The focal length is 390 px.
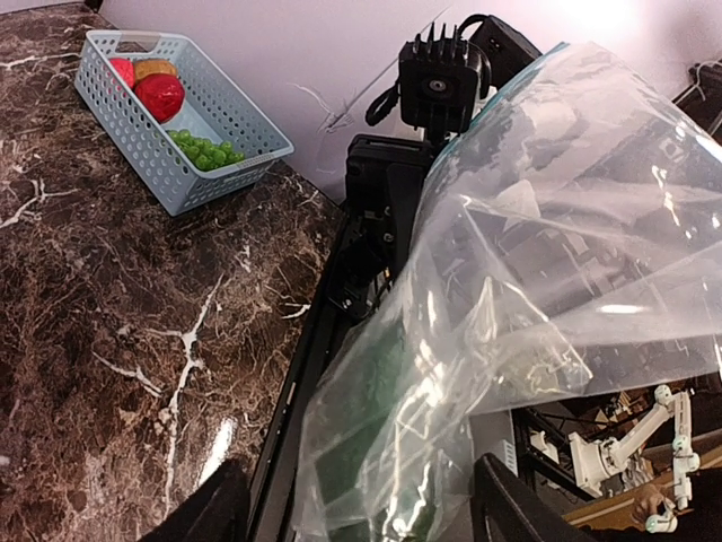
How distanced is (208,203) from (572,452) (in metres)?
0.96

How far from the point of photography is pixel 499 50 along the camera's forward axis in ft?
0.69

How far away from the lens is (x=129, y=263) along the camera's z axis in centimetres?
34.8

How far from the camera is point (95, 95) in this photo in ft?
1.26

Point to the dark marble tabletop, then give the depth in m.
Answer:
(90, 294), 0.299 m

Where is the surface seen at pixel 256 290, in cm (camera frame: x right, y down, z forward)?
(-11.3, 2.2, 45.3)

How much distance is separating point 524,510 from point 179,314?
1.189ft

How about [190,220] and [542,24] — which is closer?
[190,220]

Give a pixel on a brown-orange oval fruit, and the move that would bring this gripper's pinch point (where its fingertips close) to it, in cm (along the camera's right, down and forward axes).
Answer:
[156,68], offset (-28.6, -35.1, 36.8)

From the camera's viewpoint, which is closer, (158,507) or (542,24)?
(158,507)

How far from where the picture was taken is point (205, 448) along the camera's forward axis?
300 mm

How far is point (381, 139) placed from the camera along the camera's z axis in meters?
0.23

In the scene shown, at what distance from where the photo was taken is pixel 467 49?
0.451 ft

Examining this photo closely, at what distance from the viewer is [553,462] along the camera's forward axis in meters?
0.69

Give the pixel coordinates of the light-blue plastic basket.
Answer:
(214, 169)

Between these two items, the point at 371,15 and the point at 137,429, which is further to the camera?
the point at 371,15

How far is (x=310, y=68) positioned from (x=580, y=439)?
1.05 m

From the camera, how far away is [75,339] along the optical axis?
26.8 cm

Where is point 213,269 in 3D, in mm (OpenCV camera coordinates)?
(-158, -4, 426)

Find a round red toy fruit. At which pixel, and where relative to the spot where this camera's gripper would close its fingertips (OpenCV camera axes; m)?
[159, 97], offset (-0.252, -0.282, 0.335)

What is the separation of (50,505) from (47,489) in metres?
0.01
